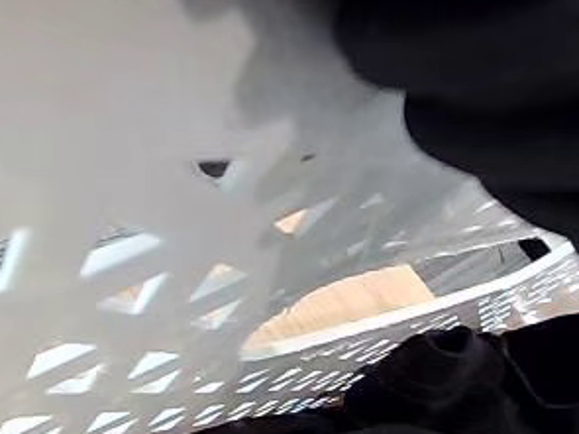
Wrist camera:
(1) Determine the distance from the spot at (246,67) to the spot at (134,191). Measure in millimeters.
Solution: 22 millimeters
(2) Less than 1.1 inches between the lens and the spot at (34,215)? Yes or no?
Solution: No
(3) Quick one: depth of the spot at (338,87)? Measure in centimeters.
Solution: 8.0 centimeters
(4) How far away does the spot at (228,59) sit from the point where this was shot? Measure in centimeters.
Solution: 6.7 centimeters
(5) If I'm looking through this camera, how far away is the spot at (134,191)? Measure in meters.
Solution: 0.076 meters
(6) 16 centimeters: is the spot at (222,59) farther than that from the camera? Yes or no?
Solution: No
